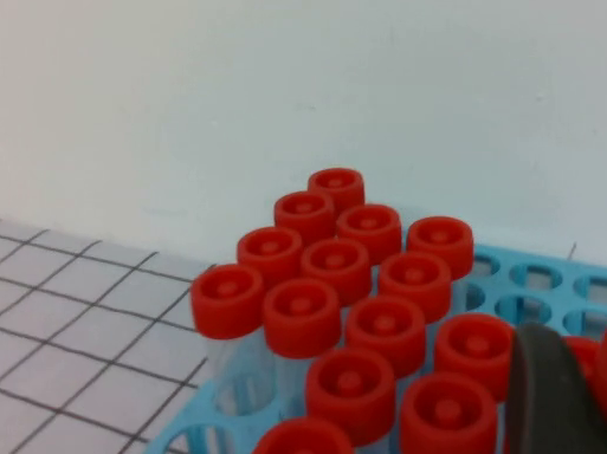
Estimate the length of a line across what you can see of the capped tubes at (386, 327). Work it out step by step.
True size ≈ 2.8 cm
Edges: (354, 307), (424, 352)
Size in pixels = √((424 − 354)² + (352 − 307)²) = 83 px
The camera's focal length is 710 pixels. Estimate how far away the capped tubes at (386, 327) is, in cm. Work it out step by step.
Depth = focal length × true size ÷ size in pixels = 710 × 2.8 ÷ 83 = 24.0 cm
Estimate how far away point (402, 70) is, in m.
0.368
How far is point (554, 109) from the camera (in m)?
0.346
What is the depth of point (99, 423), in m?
0.344
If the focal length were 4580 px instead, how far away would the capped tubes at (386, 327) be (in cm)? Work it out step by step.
Depth = focal length × true size ÷ size in pixels = 4580 × 2.8 ÷ 83 = 154.5 cm
